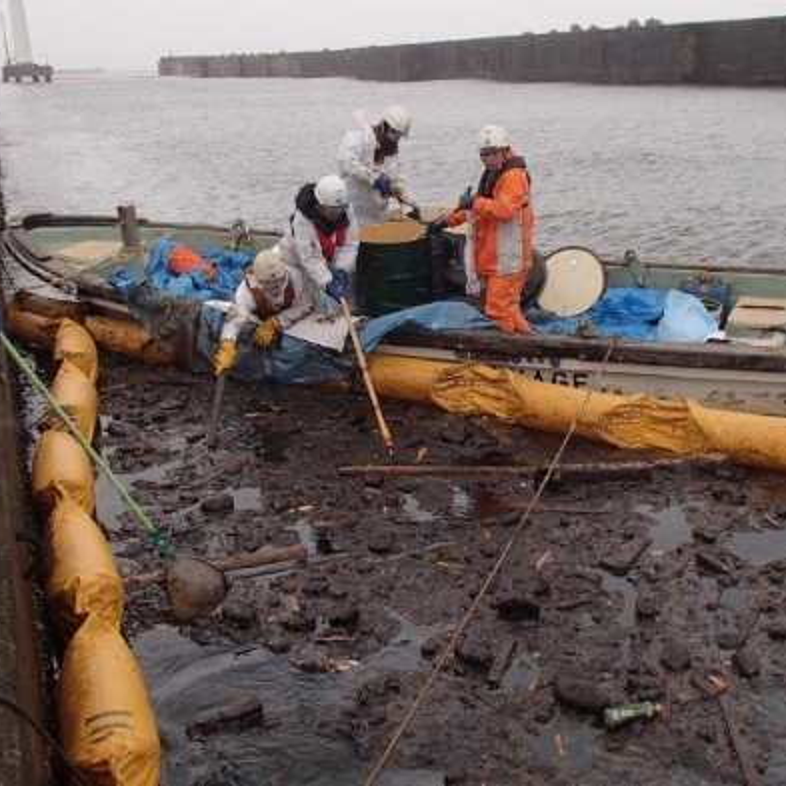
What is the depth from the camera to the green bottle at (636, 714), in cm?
519.1
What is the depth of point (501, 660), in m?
5.686
